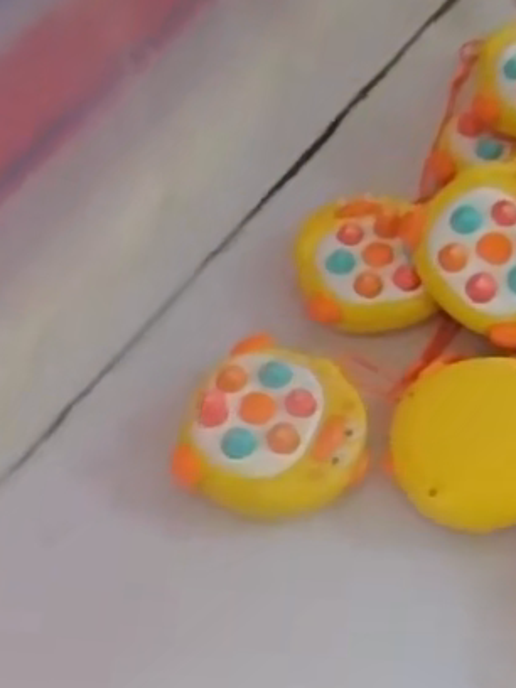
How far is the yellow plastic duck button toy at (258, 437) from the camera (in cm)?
50.3
